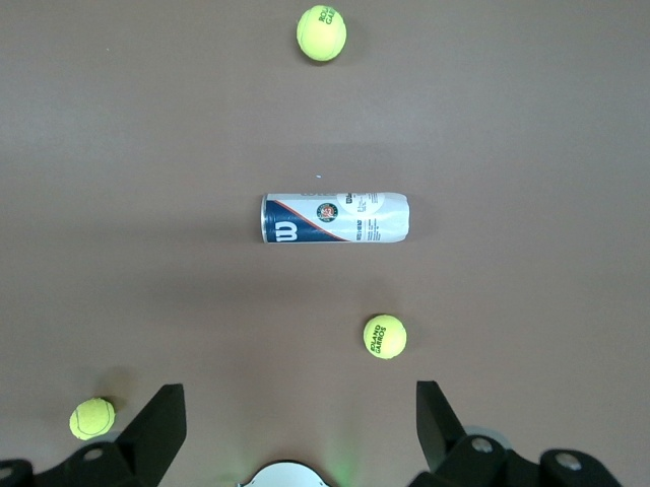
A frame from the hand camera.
Figure out the depth difference between the surface at [452, 278] and the closer surface at [107, 460]
Use centimeters. Digits only.
Answer: 54.3
Find the distance between the surface at [258, 177] and the surface at [107, 460]. Use centimeters. Digits only.
Answer: 54.2
How far away does the surface at [623, 140] sit from the point where this was shot in centimeters? Digits only.
Answer: 59.4
I want to know how far the surface at [299, 140] is from the camera. Use centimeters. Digits only.
Answer: 60.3
I want to know how far the surface at [54, 90] is from the camera. Use centimeters. Digits only.
Answer: 59.2
Camera-to-surface at [22, 214] range in centimeters? Digits only.
Answer: 63.1
